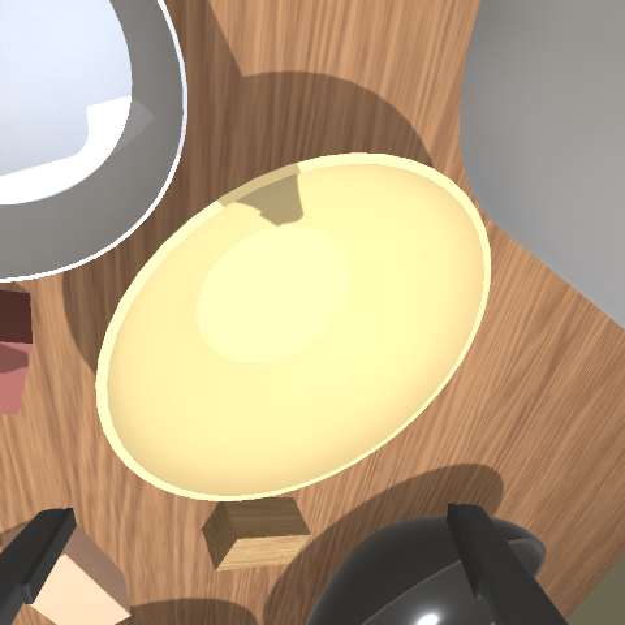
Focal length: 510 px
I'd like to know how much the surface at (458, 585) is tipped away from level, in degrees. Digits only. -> 44
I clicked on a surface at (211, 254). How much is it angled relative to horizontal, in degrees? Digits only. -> 38
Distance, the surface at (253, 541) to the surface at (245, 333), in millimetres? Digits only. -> 118
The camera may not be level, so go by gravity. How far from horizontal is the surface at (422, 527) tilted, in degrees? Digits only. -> 42
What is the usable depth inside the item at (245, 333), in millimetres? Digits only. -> 38
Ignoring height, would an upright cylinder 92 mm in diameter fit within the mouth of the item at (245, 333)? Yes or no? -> yes
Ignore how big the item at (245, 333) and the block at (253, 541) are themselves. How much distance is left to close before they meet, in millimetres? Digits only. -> 55
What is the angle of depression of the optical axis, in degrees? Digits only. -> 45
